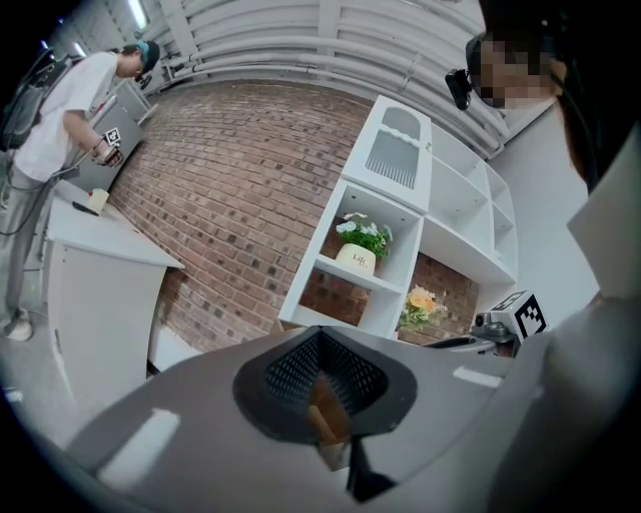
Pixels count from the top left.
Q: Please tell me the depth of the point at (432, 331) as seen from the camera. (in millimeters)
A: 661 millimeters
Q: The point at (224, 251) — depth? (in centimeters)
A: 67.3 centimeters
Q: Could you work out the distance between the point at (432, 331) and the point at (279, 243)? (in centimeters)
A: 93.4 centimeters
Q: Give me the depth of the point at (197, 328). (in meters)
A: 0.589 meters
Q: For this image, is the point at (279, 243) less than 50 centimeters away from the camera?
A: no
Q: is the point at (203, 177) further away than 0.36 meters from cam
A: yes
